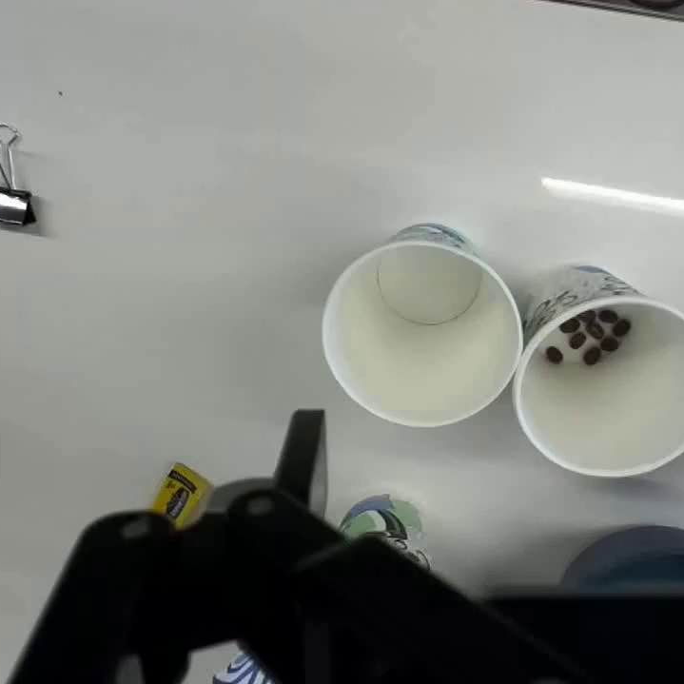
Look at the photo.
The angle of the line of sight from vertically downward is 24°.
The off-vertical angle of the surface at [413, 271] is 89°.
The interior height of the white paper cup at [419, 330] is 108mm.
